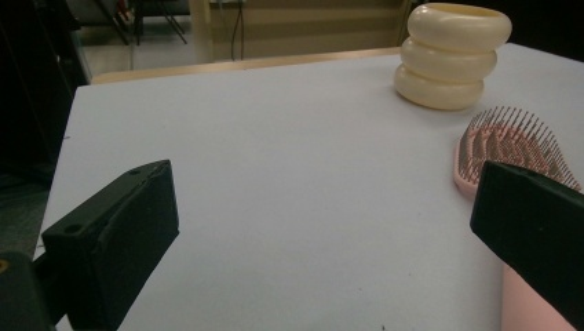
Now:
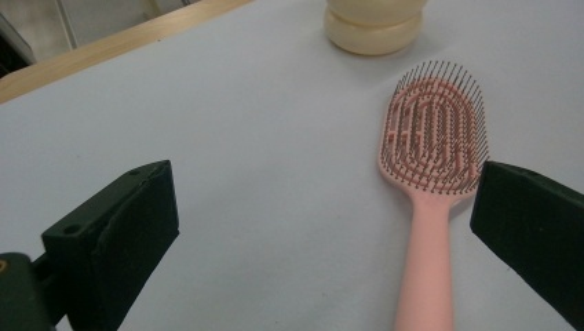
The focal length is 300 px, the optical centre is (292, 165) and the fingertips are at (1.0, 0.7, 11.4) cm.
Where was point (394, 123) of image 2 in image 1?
[468, 152]
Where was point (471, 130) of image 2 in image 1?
[551, 161]
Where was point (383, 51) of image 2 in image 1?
[448, 107]
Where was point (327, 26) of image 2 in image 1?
[396, 82]
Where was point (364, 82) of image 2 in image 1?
[430, 126]
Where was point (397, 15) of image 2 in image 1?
[464, 76]
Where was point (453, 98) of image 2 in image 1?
[528, 136]
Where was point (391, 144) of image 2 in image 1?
[468, 167]
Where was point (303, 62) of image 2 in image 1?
[373, 105]
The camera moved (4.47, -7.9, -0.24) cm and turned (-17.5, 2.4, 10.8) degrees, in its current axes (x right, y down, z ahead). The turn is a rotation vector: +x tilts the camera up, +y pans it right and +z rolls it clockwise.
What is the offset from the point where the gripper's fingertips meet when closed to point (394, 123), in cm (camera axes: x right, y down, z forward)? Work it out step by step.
In image 1: (468, 152)
Lens distortion: small
With the camera's turn undone = (468, 152) rotated by (17.5, -2.4, -10.8) degrees = (450, 23)
Parallax in y = 23 - 123 = -100 px
Pixels from centre = 23 - 165 = -142 px
Depth = (focal length · move down - pixels from centre · move ahead) / parallax = (300 · (-7.9) - (-142) · (-0.24)) / (-100) = (-2370 - 34.08) / (-100) = -2404.08 / (-100) = 24.0 cm
Right of the camera = (x - centre x) · depth / focal length = (394 - 292) · 24.0 / 300 = 8.2 cm
Down from the camera = (y - centre y) · depth / focal length = (123 - 165) · 24.0 / 300 = -3.4 cm
From the fingertips = (right, down, depth) - fingertips = (8.2, -3.4, 24.0) - (1.0, 0.7, 11.4) = (7.2, -4.1, 12.6) cm
Would the fingertips close on that exact spot? no
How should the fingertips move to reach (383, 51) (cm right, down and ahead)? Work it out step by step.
In image 1: (448, 107)
Lens distortion: small
With the camera's turn undone = (448, 107) rotated by (17.5, -2.4, -10.8) degrees = (427, -27)
Parallax in y = -27 - 51 = -78 px
Pixels from centre = -27 - 165 = -192 px
Depth = (focal length · move down - pixels from centre · move ahead) / parallax = (300 · (-7.9) - (-192) · (-0.24)) / (-78) = (-2370 - 46.08) / (-78) = -2416.08 / (-78) = 31.0 cm
Right of the camera ≈ 9.5 cm
Down from the camera ≈ -11.9 cm
From the fingertips = (right, down, depth) - fingertips = (9.5, -11.9, 31.0) - (1.0, 0.7, 11.4) = (8.5, -12.6, 19.6) cm
Would the fingertips close on that exact spot? no
